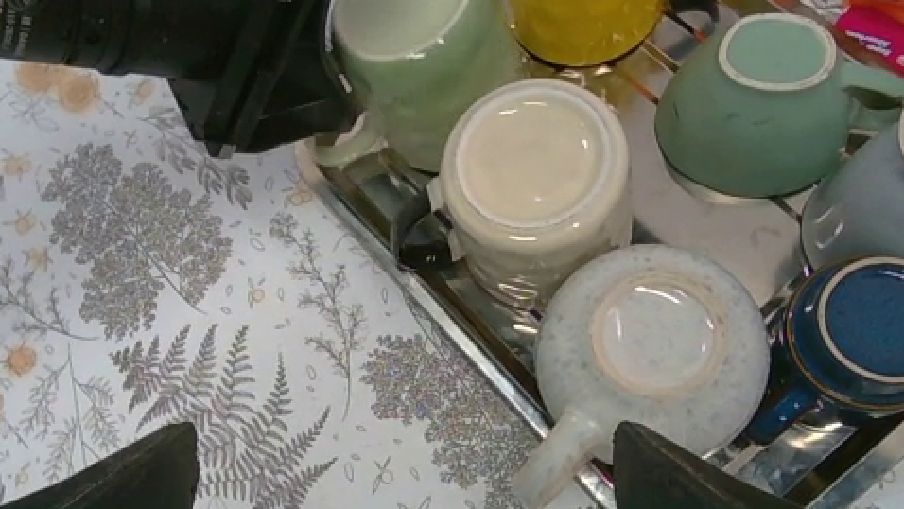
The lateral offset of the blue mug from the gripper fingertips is 18 cm right.
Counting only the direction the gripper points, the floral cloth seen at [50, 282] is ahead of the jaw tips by 25 cm.
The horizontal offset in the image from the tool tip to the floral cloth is 23 cm left.
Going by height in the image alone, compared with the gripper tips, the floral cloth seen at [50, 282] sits higher.
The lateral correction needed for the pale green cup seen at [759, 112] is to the right.
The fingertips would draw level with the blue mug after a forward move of 10 cm.
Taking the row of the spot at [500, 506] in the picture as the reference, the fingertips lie above it.
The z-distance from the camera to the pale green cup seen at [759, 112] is 34 cm.
